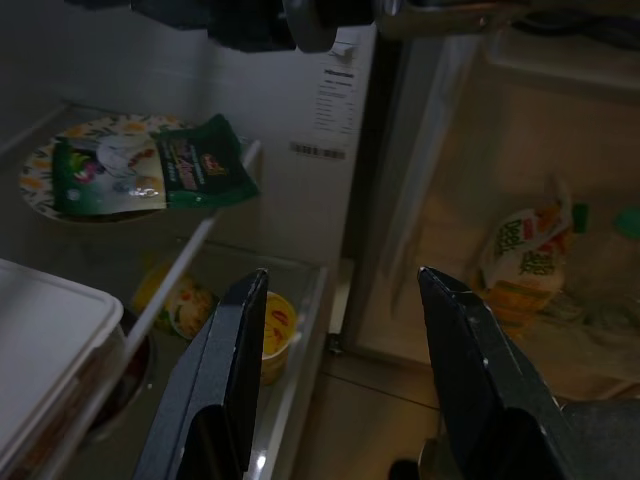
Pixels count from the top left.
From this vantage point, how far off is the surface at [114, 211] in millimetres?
About 346 millimeters
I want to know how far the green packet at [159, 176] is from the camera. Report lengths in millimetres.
About 370 millimeters
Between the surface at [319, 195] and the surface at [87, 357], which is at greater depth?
The surface at [319, 195]
